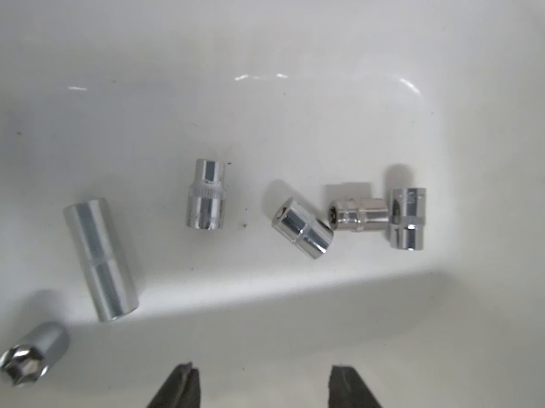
The short socket at (206, 200) and the hex-mouthed socket at (32, 356) differ in distance from the gripper's fingertips, and the farther object is the hex-mouthed socket.
Measured against the long socket at (100, 262), the short socket at (206, 200) falls to the right in the image.
The way the long socket at (100, 262) must go, vertically in the frame, to land at the hex-mouthed socket at (32, 356) is down.
